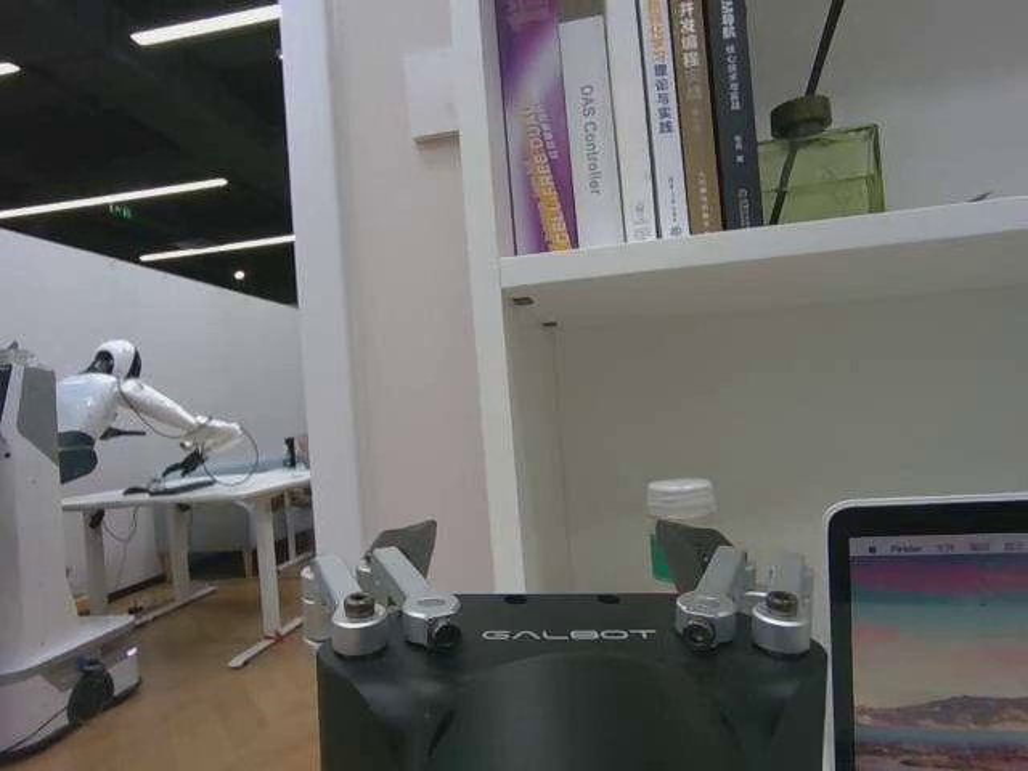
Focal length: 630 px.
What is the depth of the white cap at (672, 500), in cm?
36.5
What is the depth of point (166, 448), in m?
4.109
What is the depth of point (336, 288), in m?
0.651
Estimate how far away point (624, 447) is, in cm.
59.2
